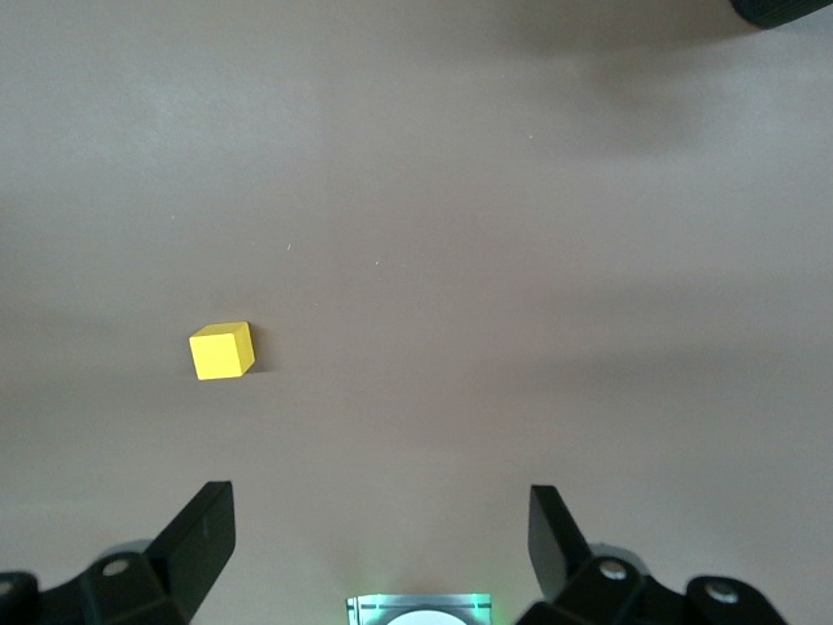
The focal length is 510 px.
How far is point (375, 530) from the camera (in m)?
0.655
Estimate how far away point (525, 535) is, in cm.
65.4
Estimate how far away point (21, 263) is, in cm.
56.8
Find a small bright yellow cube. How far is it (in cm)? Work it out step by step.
Location: (221, 345)
Endpoints: (193, 356), (251, 346)
Size in the image = √((251 - 193)² + (356 - 346)²) = 59 px
Actual size ≈ 6.1 cm
Distance = focal length · actual size / size in the image = 510 · 6.1 / 59 = 52.7 cm
